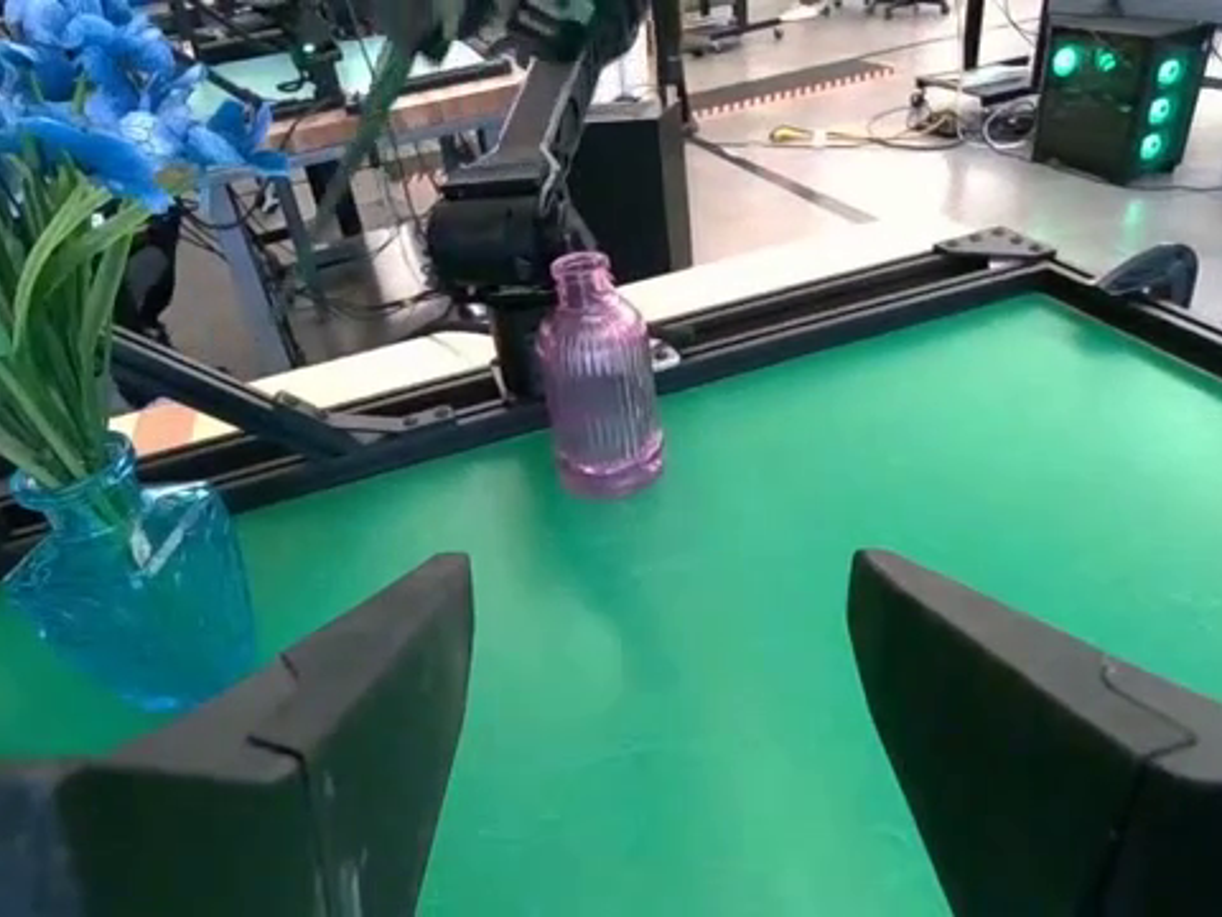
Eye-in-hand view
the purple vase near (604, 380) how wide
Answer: 6 centimetres
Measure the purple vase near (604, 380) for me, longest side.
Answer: 13 centimetres
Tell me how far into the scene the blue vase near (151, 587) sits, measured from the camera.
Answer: 33 centimetres
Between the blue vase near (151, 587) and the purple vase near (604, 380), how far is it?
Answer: 23 centimetres
